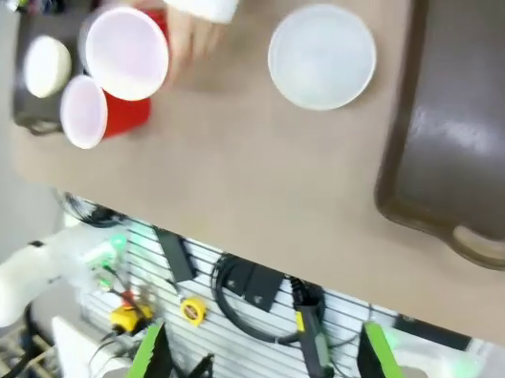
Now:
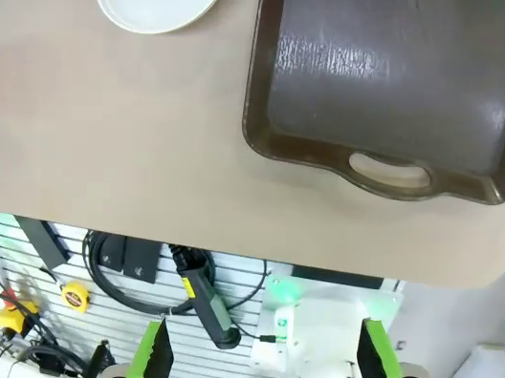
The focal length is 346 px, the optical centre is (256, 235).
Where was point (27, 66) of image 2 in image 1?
[198, 110]
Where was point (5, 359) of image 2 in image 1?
[104, 352]
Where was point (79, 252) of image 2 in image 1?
[208, 273]
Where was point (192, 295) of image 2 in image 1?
[302, 329]
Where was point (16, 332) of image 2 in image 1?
[126, 330]
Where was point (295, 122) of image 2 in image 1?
[414, 194]
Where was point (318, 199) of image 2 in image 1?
[424, 259]
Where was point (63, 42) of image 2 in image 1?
[233, 98]
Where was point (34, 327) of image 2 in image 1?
[144, 330]
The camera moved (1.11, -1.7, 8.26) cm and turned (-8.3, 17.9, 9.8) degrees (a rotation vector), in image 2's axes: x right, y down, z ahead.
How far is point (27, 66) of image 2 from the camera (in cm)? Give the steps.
Same point in image 1: (198, 110)
Lens distortion: too large to triangulate
Depth by eye ≈ 29.3 cm
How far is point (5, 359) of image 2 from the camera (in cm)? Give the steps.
Same point in image 1: (104, 352)
Lens distortion: too large to triangulate
Depth by eye ≈ 72.0 cm
